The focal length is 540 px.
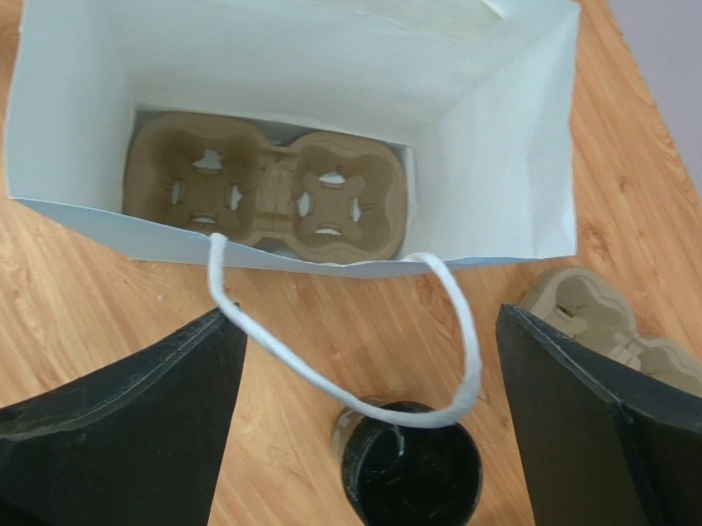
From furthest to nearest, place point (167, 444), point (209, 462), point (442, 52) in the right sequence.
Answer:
point (442, 52), point (209, 462), point (167, 444)

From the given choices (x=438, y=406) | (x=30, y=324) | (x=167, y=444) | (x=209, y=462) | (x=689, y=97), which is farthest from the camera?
(x=689, y=97)

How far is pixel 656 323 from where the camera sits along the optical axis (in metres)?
0.557

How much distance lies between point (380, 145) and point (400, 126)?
0.027 m

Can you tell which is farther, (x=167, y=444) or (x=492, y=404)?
(x=492, y=404)

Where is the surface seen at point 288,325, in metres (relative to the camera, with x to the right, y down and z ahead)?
(-0.052, 0.053, 0.458)

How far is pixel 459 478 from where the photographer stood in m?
0.372

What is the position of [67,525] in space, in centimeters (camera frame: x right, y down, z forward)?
(-3.5, 3.3, 6.8)

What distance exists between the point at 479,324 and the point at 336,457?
0.178m

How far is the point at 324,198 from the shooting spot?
47.1cm

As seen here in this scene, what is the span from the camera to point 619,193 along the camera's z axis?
1.818 ft

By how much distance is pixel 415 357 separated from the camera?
486 millimetres

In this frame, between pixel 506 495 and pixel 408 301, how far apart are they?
208 millimetres

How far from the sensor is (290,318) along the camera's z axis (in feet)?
1.506

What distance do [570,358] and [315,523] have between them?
1.358 ft

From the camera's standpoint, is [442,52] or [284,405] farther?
[284,405]

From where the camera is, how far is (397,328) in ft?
1.584

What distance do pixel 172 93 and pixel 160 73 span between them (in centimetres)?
3.0

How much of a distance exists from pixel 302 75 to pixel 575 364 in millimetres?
311

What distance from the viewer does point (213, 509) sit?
0.435 meters

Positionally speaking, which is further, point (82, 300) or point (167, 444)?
point (82, 300)

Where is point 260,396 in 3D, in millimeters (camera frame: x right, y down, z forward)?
(-74, 110, 449)

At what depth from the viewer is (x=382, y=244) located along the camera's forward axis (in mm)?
451
